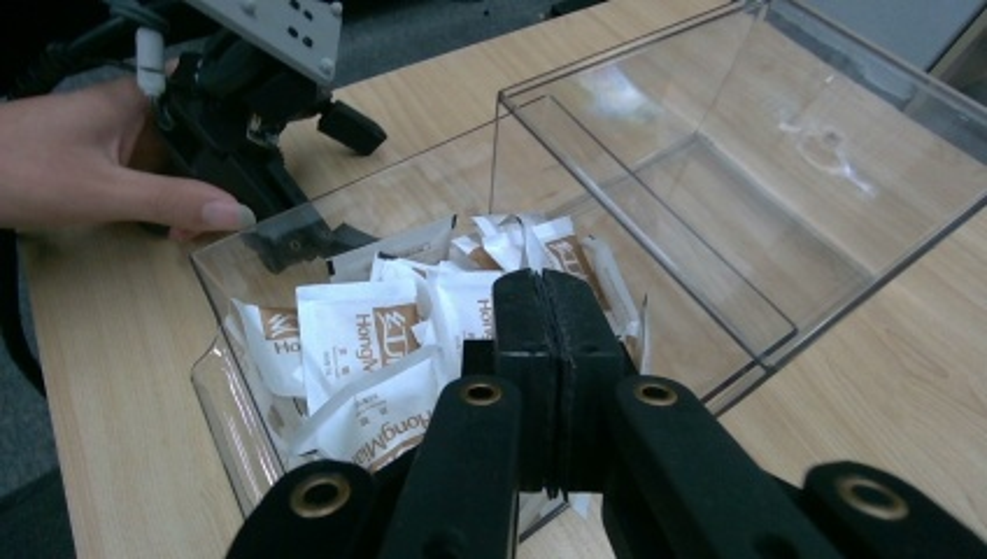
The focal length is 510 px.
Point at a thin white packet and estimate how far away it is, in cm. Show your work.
Position in the image: (273, 336)
Edge pixels: (249, 351), (298, 345)
Apparent size = sqrt((298 - 249)^2 + (351 - 345)^2) = 49 px
Actual size ≈ 1.9 cm
Distance = focal length * actual size / apparent size = 510 * 1.9 / 49 = 19.8 cm
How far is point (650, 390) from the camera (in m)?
0.073
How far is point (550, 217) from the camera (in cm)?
26.5
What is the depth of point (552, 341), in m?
0.086
